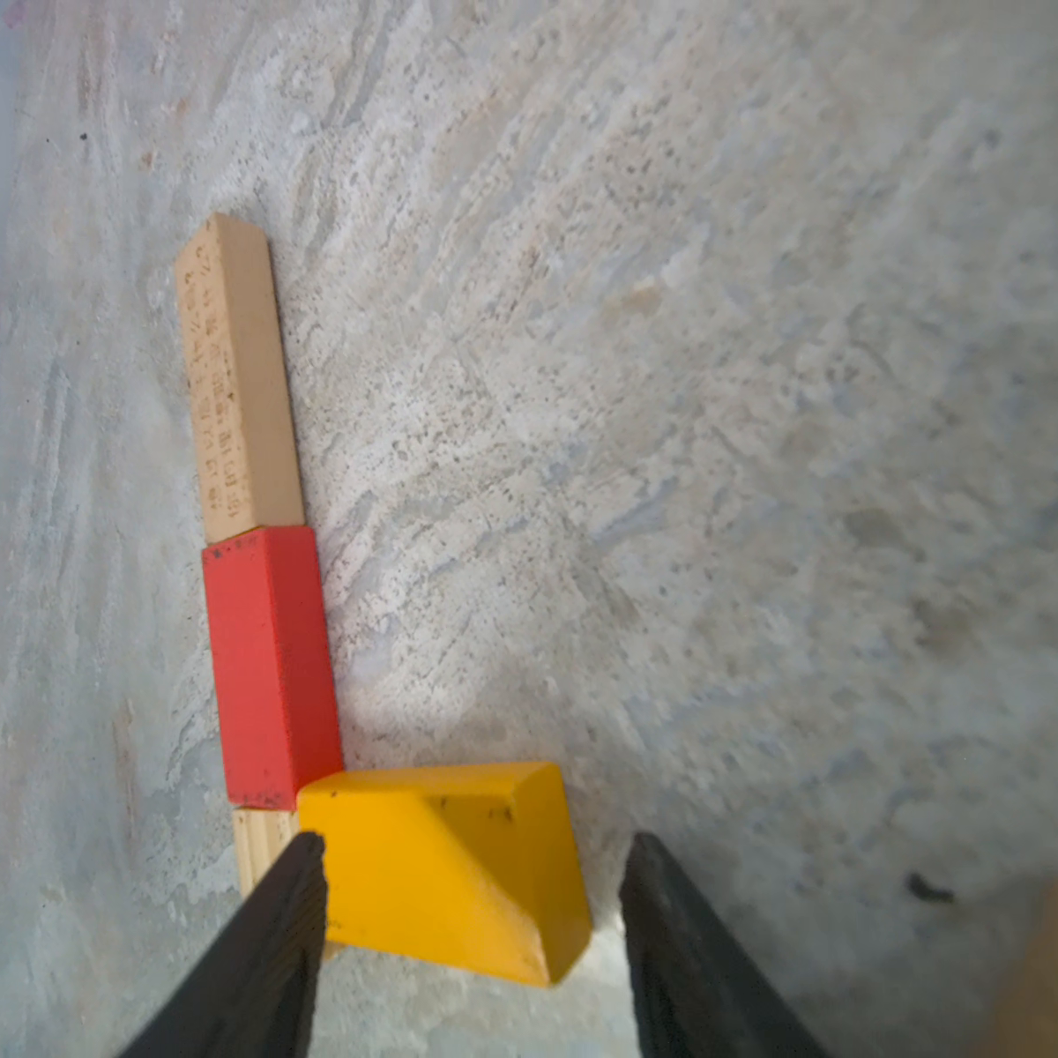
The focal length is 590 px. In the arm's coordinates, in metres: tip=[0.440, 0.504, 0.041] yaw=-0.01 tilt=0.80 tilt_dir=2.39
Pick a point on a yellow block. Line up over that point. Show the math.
Yellow block: at (449, 860)
Where the gripper would land: (491, 861)
Offset right in the picture ≈ -0.010 m
Offset up in the picture ≈ -0.002 m
Picture right, in the arm's axes = (cos(yaw), sin(yaw)) = (cos(-0.01), sin(-0.01)) = (1.000, -0.010)
Picture up, in the arm's axes = (-sin(yaw), cos(yaw)) = (0.010, 1.000)
Move = offset right × picture right + offset up × picture up = -0.010 × (1.000, -0.010) + (-0.002) × (0.010, 1.000) = (-0.010, -0.002) m
Target = tip + move = (0.440, 0.504) + (-0.010, -0.002) = (0.430, 0.502) m
Length of the move = √((-0.010)² + (-0.002)²) = 0.010 m
Already lined up (within 0.02 m)? 0.010 < 0.02, so yes
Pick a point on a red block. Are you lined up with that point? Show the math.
Red block: at (271, 667)
Where the gripper would land: (491, 861)
Offset right in the picture ≈ -0.061 m
Offset up in the picture ≈ 0.023 m
Picture right, in the arm's axes = (cos(yaw), sin(yaw)) = (cos(-0.01), sin(-0.01)) = (1.000, -0.010)
Picture up, in the arm's axes = (-sin(yaw), cos(yaw)) = (0.010, 1.000)
Move = offset right × picture right + offset up × picture up = -0.061 × (1.000, -0.010) + 0.023 × (0.010, 1.000) = (-0.061, 0.024) m
Target = tip + move = (0.440, 0.504) + (-0.061, 0.024) = (0.379, 0.528) m
Length of the move = √((-0.061)² + 0.024²) = 0.066 m
Lined up (within 0.02 m)? 0.066 ≥ 0.02, so no
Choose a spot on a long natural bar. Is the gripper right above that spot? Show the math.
Long natural bar: at (239, 376)
Where the gripper would land: (491, 861)
Offset right in the picture ≈ -0.073 m
Offset up in the picture ≈ 0.086 m
Picture right, in the arm's axes = (cos(yaw), sin(yaw)) = (cos(-0.01), sin(-0.01)) = (1.000, -0.010)
Picture up, in the arm's axes = (-sin(yaw), cos(yaw)) = (0.010, 1.000)
Move = offset right × picture right + offset up × picture up = -0.073 × (1.000, -0.010) + 0.086 × (0.010, 1.000) = (-0.072, 0.087) m
Target = tip + move = (0.440, 0.504) + (-0.072, 0.087) = (0.368, 0.591) m
Length of the move = √((-0.072)² + 0.087²) = 0.113 m
Lined up (within 0.02 m)? 0.113 ≥ 0.02, so no
